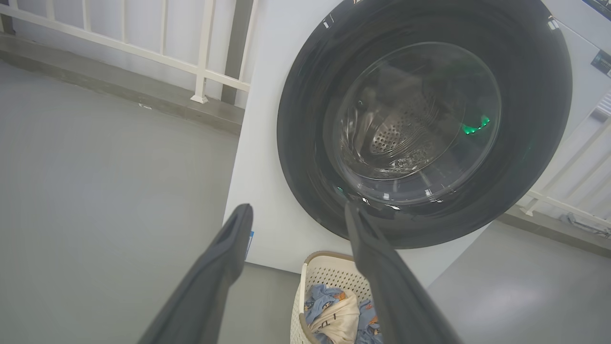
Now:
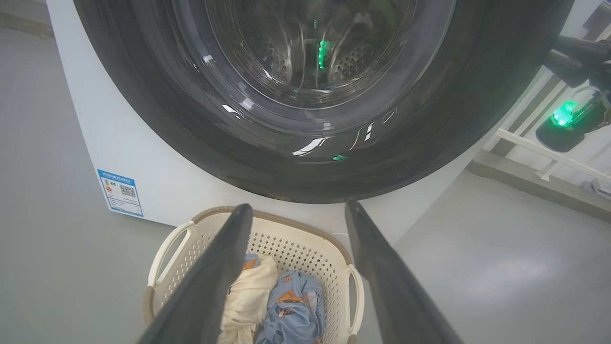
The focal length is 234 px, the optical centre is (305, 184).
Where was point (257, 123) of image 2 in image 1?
[368, 198]
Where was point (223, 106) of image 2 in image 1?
[345, 186]
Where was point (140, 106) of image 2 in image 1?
[297, 188]
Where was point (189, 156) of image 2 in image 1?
[318, 218]
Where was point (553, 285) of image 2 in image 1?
[549, 307]
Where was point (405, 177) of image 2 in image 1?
[462, 232]
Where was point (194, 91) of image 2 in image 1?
[331, 178]
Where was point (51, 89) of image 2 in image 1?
[125, 143]
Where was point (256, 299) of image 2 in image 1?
[352, 322]
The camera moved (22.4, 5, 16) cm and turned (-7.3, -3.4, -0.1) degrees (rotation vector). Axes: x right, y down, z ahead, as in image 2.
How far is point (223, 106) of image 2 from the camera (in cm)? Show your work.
In image 1: (345, 186)
Lens distortion: small
Corrected for the turn = (345, 186) rotated by (7.3, 3.4, 0.1) degrees = (360, 156)
Parallax in x = 360 − 223 = 137 px
Pixels from centre = 360 − 305 = 55 px
Depth = (focal length × move right − pixels from centre × move ahead) ÷ parallax = (234 × 22.4 − 55 × 16) ÷ 137 = (5241.6 − 880) ÷ 137 = 4361.6 ÷ 137 = 31.8 cm
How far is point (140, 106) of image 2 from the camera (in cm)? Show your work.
In image 1: (297, 188)
Lens distortion: small
Corrected for the turn = (297, 188) rotated by (7.3, 3.4, 0.1) degrees = (311, 158)
Parallax in x = 311 − 140 = 171 px
Pixels from centre = 311 − 305 = 6 px
Depth = (focal length × move right − pixels from centre × move ahead) ÷ parallax = (234 × 22.4 − 6 × 16) ÷ 171 = (5241.6 − 96) ÷ 171 = 5145.6 ÷ 171 = 30.1 cm
